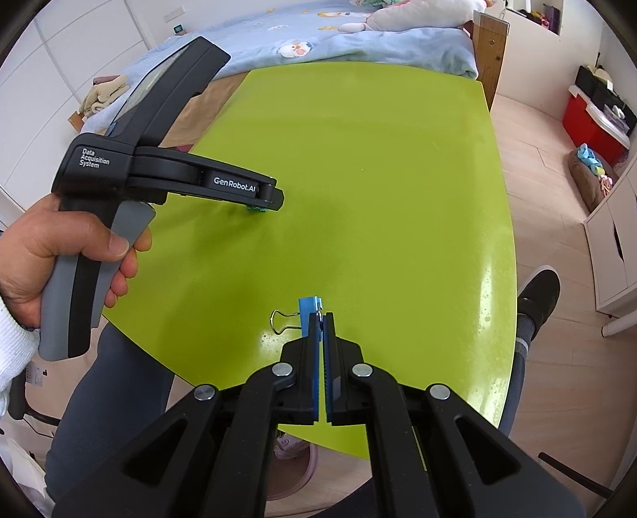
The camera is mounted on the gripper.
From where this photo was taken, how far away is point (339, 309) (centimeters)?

18.8cm

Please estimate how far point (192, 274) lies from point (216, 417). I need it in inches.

7.6in

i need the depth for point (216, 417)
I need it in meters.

0.060m

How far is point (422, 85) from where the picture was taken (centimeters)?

32.0cm

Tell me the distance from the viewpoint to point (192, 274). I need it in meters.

0.224m

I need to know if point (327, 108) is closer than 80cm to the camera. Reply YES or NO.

YES

